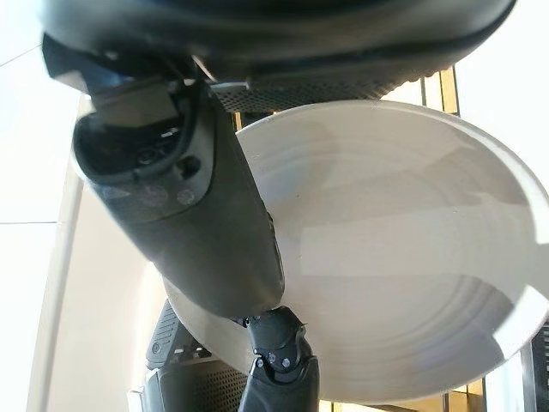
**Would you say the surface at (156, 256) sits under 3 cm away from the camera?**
no

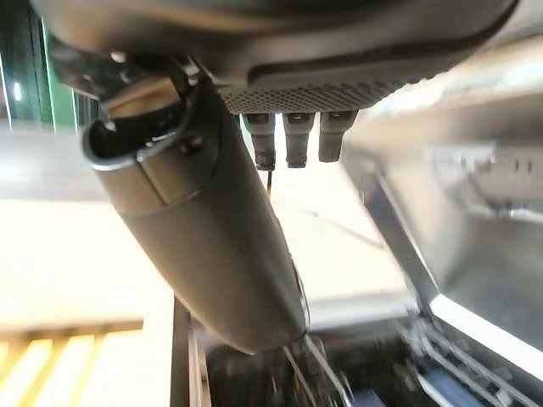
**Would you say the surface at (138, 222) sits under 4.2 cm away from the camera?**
no

